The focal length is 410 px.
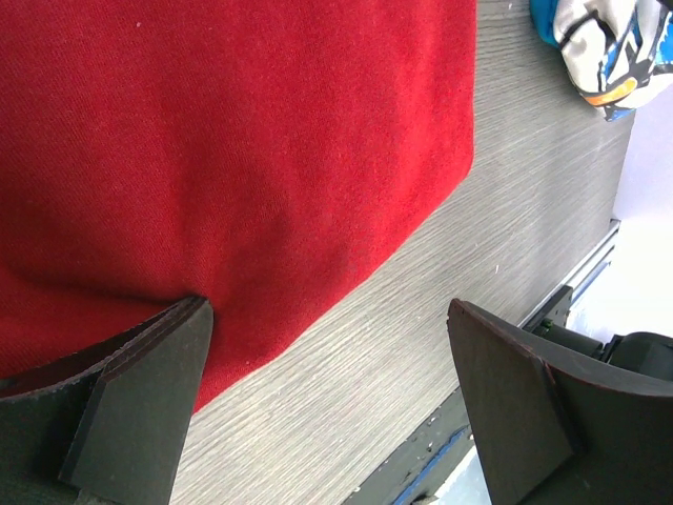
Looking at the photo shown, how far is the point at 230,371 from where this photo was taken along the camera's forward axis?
0.148 meters

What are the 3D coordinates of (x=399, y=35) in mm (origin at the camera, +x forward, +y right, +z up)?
(142, 21, 76)

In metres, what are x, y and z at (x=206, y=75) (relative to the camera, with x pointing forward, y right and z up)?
(0.108, -0.034, 0.047)

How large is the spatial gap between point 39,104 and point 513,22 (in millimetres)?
272

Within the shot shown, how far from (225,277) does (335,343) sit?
0.105 meters

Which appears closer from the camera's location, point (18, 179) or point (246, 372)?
point (18, 179)

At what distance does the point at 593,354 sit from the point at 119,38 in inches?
18.66

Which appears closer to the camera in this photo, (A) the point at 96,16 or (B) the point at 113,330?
(A) the point at 96,16

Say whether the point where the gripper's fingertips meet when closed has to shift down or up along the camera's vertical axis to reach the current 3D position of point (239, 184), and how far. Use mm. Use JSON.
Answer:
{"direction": "up", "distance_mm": 39}

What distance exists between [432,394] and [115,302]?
273mm

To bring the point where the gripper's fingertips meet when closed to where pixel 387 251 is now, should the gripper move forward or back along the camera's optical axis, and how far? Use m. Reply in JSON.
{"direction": "forward", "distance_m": 0.035}

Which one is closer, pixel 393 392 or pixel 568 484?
pixel 568 484

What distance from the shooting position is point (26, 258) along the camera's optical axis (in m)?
0.098

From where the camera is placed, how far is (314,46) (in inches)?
4.84

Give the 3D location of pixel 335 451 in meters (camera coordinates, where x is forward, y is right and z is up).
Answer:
(0.254, -0.001, -0.122)

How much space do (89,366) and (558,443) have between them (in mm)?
92

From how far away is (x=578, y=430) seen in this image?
2.78 inches

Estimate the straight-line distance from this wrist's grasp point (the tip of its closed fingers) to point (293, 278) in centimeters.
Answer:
1.6

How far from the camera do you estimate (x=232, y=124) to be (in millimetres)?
116

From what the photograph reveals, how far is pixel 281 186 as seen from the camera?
13.0cm

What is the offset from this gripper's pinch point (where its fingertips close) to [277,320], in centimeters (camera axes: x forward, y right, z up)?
(0.0, -1.9, -0.5)

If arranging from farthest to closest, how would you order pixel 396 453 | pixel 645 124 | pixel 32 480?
pixel 645 124, pixel 396 453, pixel 32 480

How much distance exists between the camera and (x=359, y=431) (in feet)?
0.873

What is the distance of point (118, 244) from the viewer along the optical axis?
10.6 centimetres

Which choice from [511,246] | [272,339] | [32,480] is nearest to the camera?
[32,480]

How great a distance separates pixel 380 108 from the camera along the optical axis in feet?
0.486

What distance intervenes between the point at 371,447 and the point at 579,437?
23.8 cm
